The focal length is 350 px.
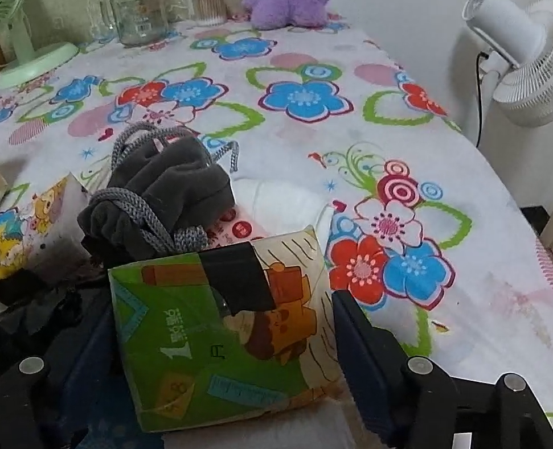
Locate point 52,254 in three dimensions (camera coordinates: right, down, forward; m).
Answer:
(-0.099, 0.015, 0.133)

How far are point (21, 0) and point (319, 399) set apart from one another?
61.1 cm

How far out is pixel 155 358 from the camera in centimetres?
9.4

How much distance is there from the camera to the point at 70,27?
540 mm

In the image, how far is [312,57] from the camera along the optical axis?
37.3cm

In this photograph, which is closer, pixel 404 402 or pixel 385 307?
pixel 404 402

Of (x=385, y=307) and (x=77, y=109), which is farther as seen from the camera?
(x=77, y=109)

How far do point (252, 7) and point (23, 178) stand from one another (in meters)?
0.42

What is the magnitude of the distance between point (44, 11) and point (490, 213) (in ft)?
2.62

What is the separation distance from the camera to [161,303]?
0.10m

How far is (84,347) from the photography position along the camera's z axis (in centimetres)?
7.7

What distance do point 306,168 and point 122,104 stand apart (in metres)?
0.21

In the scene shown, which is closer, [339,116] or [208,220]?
[208,220]

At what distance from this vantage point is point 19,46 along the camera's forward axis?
44.1 centimetres

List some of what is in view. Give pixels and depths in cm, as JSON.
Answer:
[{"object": "green soft tissue pack", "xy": [222, 327], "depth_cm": 10.2}]

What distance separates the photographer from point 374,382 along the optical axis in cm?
7.8

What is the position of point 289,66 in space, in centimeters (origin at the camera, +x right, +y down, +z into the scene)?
(1.8, -16.9, 35.2)

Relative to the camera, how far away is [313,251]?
120 mm
